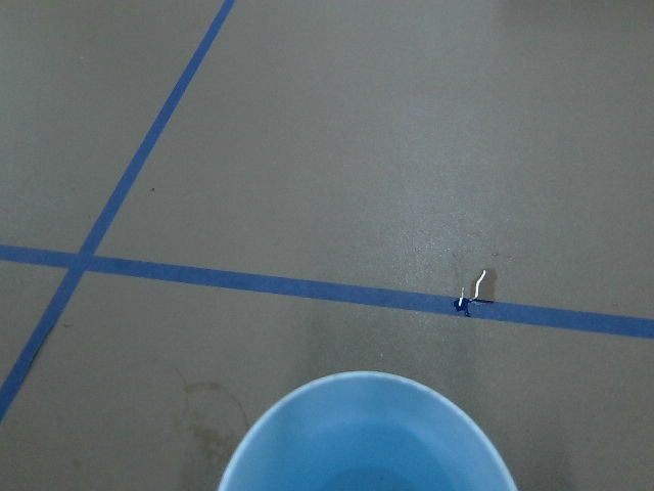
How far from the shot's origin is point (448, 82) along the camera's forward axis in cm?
32.7

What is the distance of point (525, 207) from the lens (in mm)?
262

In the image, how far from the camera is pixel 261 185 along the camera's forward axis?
0.287 metres

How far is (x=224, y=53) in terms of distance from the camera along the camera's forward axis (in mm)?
370

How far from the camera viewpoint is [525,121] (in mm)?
300

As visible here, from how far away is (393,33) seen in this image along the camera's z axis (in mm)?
366

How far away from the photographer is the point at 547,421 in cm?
19.7

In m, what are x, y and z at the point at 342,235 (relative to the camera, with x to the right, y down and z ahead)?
(0.009, -0.004, 0.260)

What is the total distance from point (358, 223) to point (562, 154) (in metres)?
0.131

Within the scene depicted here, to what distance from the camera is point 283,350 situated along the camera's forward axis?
0.739 ft

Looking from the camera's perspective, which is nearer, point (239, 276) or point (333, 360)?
point (333, 360)

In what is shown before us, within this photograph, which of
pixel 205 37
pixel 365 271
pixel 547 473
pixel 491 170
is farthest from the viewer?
pixel 205 37

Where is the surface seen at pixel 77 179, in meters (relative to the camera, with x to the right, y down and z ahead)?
(-0.161, -0.041, 0.304)

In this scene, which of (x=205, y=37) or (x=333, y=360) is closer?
(x=333, y=360)

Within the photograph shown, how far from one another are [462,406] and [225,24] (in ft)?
1.147

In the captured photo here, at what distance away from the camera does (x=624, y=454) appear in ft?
0.617

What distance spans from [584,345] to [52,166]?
33.1 cm

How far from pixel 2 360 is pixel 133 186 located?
12.0 centimetres

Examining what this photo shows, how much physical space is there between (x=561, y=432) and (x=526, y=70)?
24.3cm

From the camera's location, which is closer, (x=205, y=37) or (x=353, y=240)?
(x=353, y=240)

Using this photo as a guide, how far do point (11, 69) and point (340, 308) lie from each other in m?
0.355

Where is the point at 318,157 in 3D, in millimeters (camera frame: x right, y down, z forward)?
(-6, -55, 297)

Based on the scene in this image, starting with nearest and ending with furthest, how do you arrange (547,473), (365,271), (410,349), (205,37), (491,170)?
(547,473) → (410,349) → (365,271) → (491,170) → (205,37)
